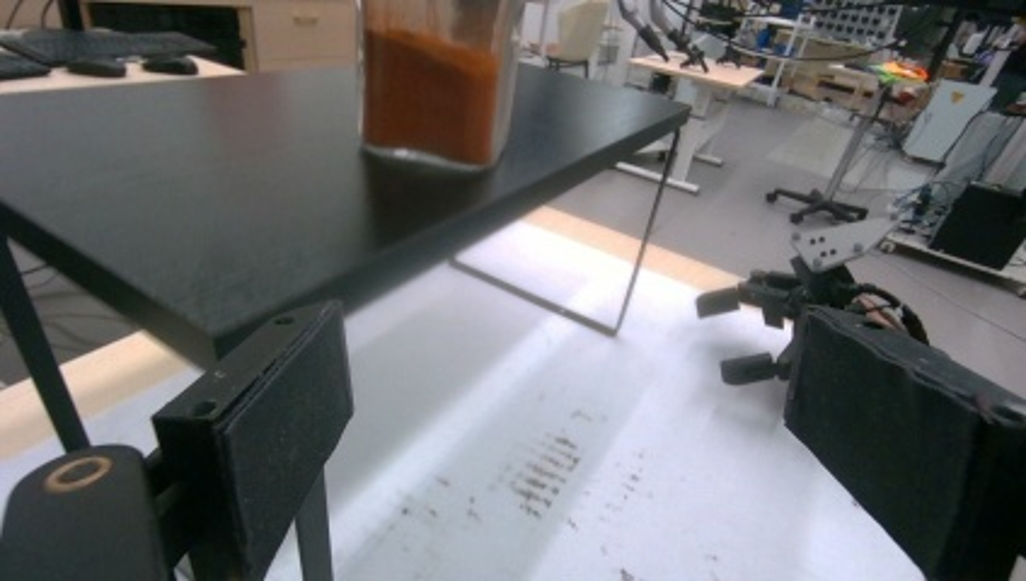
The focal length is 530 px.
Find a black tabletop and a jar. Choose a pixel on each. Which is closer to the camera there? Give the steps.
Black tabletop: pixel (218, 182), depth ~ 17.2 cm
Jar: pixel (439, 83), depth ~ 19.6 cm
Compare the depths: 17.2 < 19.6
Closer: black tabletop
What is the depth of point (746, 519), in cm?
35.4
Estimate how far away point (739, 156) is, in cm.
362.6
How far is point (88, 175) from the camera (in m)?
0.163
